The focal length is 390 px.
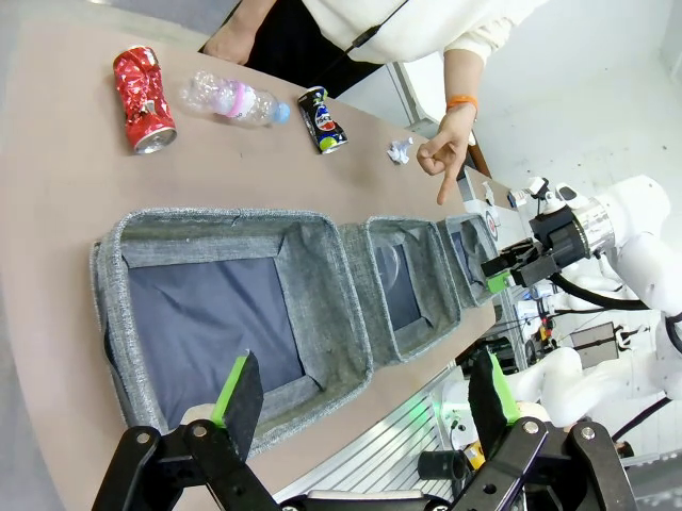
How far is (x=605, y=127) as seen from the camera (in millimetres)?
2970

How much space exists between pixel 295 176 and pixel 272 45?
37.9 cm

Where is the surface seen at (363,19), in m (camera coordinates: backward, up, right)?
(-0.654, 0.471, 0.036)

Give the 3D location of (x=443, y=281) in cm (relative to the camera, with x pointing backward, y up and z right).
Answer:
(-76.5, -4.2, 19.9)

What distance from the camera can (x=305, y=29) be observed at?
0.706 metres

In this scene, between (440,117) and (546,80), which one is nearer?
(440,117)

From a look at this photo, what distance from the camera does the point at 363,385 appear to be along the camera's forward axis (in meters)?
0.446

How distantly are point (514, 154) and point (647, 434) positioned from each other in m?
3.249

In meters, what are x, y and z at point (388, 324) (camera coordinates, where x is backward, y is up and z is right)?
(-0.528, -0.088, 0.059)

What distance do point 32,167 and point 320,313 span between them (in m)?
0.388

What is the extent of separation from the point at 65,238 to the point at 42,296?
6.1cm

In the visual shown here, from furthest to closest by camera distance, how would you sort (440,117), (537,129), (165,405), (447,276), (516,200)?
1. (537,129)
2. (516,200)
3. (440,117)
4. (447,276)
5. (165,405)

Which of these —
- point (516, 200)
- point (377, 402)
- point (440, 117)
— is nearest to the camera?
point (377, 402)

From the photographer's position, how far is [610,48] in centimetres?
249.2

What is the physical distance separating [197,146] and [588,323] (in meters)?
2.835

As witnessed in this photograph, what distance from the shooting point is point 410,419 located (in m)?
0.901

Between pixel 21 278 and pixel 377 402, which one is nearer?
pixel 21 278

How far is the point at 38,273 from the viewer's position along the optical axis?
10.55 inches

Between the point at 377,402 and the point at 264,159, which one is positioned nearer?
the point at 264,159

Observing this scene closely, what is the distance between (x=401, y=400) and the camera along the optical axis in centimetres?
64.4

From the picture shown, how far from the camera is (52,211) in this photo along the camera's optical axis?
29.1 cm

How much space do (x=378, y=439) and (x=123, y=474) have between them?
0.795 metres

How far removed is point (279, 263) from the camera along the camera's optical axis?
503mm
